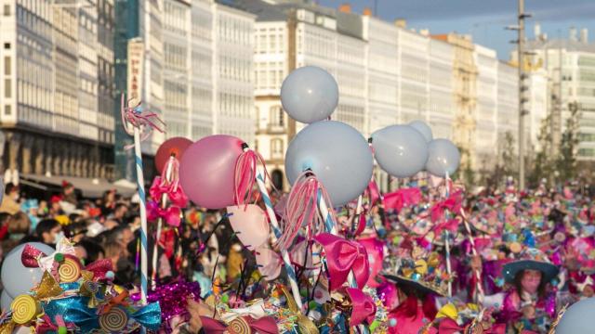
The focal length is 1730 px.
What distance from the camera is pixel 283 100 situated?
1226cm

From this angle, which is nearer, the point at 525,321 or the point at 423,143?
the point at 525,321

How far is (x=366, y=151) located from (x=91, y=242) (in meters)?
3.92

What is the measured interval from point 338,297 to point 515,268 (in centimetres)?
360

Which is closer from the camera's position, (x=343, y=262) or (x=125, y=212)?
(x=343, y=262)

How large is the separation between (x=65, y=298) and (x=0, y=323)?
420 mm

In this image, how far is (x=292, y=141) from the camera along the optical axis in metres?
9.04

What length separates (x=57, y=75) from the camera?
206ft

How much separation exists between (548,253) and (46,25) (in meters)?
45.6

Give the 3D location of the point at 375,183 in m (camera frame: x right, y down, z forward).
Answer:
(0.65, 0.14, 14.41)

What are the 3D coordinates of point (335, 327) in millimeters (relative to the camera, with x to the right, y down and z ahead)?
(178, 762, 8188)

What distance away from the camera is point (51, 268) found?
729cm

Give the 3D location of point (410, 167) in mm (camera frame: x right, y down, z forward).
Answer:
(915, 4, 14047)

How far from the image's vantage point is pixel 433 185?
22.9 meters

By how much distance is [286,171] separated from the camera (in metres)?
9.09

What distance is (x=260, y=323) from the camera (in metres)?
7.25

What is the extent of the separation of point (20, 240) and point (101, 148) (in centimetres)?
6100

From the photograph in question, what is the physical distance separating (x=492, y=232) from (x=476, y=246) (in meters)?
2.46

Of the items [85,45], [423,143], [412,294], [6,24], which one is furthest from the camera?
[85,45]

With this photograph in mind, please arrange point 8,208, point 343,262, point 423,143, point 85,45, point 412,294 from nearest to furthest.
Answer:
point 343,262 → point 412,294 → point 423,143 → point 8,208 → point 85,45

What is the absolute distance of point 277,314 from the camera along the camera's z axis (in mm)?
7582

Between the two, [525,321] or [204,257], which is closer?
[525,321]

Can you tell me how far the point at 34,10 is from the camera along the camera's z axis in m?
57.2
